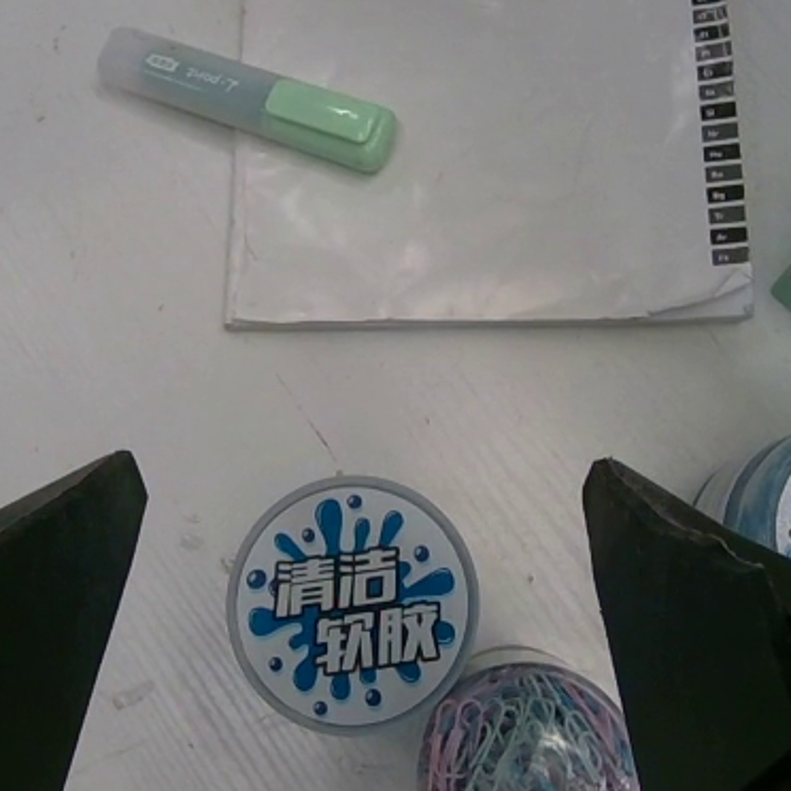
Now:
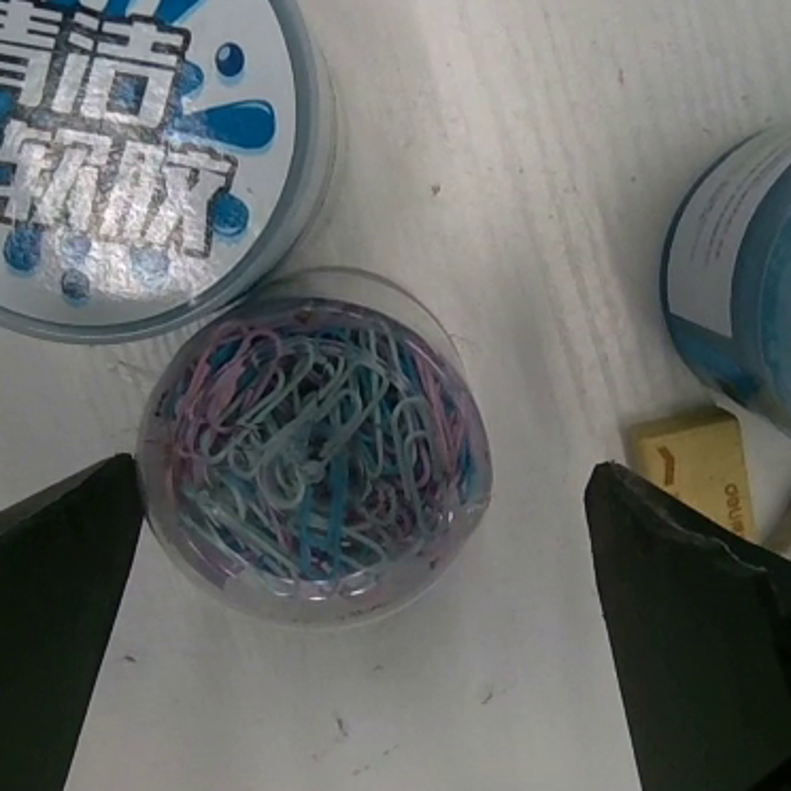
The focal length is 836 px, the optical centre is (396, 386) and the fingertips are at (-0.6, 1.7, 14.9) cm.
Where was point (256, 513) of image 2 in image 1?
out of view
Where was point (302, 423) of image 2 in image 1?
[510, 752]
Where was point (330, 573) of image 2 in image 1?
out of view
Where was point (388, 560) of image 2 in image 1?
out of view
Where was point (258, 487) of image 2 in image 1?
out of view
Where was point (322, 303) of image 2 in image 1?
[496, 669]
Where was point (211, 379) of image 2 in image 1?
[444, 743]
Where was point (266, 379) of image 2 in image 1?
[479, 731]
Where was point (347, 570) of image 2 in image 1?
out of view
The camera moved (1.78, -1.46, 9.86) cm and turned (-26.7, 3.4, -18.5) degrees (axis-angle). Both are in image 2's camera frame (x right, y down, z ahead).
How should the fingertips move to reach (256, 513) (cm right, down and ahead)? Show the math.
Match in image 1: out of view, so can't triangulate
Depth by eye ≈ 14.4 cm
Right of the camera = (x − centre x) × depth ÷ focal length = (256 − 396) × 14.4 ÷ 836 = -2.4 cm
Down from the camera = (y − centre y) × depth ÷ focal length = (513 − 386) × 14.4 ÷ 836 = 2.2 cm
Offset = (right, down, depth) − fingertips = (-2.4, 2.2, 14.4) − (-0.6, 1.7, 14.9) = (-1.8, 0.5, -0.5) cm
Between the fingers? yes
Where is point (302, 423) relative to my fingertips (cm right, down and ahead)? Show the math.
Match in image 1: (510, 752)
Lens distortion: small
Corrected for the turn = (510, 752) rotated by (26.7, -3.4, 18.5) degrees = (401, 355)
Parallax in x = 401 − 302 = 99 px
Pixels from centre = 401 − 396 = 5 px
Depth = (focal length × move right − pixels from centre × move ahead) ÷ parallax = (836 × 1.78 − 5 × 9.86) ÷ 99 = (1488.08 − 49.3) ÷ 99 = 1438.78 ÷ 99 = 14.5 cm
Right of the camera = (x − centre x) × depth ÷ focal length = (302 − 396) × 14.5 ÷ 836 = -1.6 cm
Down from the camera = (y − centre y) × depth ÷ focal length = (423 − 386) × 14.5 ÷ 836 = 0.6 cm
Offset = (right, down, depth) − fingertips = (-1.6, 0.6, 14.5) − (-0.6, 1.7, 14.9) = (-1.0, -1.1, -0.4) cm
Between the fingers? yes
